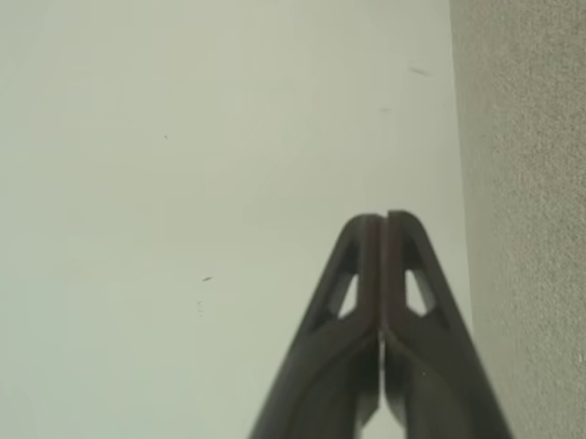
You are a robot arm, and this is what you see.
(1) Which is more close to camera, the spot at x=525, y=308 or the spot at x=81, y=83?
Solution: spot at x=525, y=308
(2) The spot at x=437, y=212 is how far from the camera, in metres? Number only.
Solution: 0.625
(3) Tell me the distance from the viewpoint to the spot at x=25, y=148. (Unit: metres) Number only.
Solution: 0.592
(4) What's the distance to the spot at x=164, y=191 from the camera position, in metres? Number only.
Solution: 0.612
